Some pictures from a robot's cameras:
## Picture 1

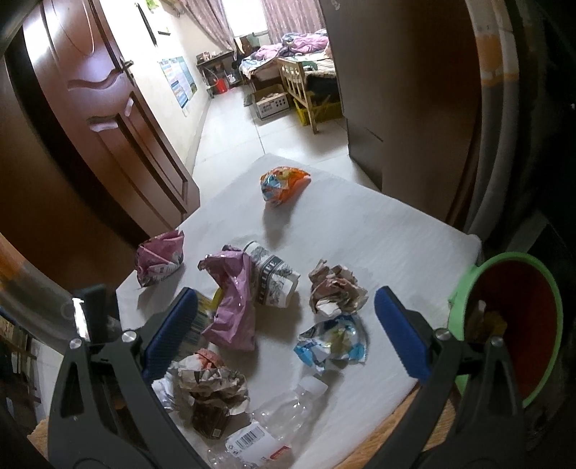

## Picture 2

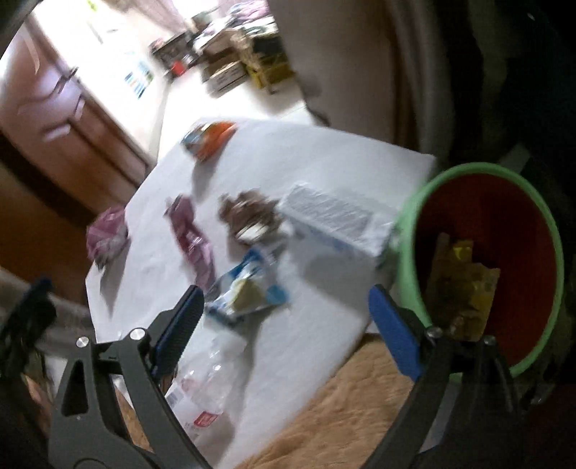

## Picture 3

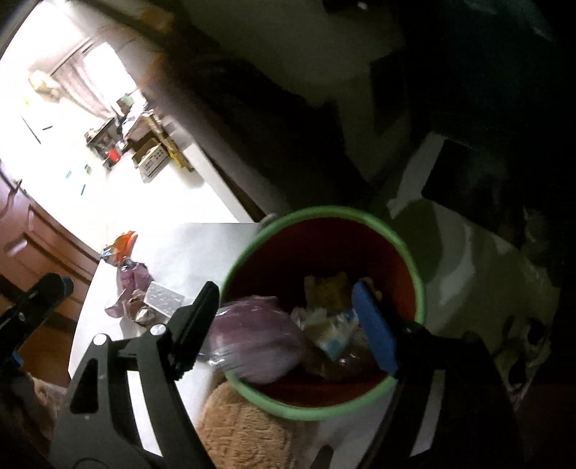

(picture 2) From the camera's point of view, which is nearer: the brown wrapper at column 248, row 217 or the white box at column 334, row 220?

the white box

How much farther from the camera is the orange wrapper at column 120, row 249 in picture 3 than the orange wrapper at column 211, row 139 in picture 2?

5.6 centimeters

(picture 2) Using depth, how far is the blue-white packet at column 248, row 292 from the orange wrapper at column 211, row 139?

28.5 centimeters

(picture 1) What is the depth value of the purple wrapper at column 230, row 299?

26.3 centimeters

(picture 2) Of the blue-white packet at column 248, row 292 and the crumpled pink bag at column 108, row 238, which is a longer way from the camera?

the crumpled pink bag

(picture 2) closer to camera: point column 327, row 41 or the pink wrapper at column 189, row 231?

the pink wrapper at column 189, row 231

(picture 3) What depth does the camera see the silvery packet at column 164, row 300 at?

25.9 centimeters

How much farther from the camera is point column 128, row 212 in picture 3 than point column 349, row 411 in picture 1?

146.4 centimeters

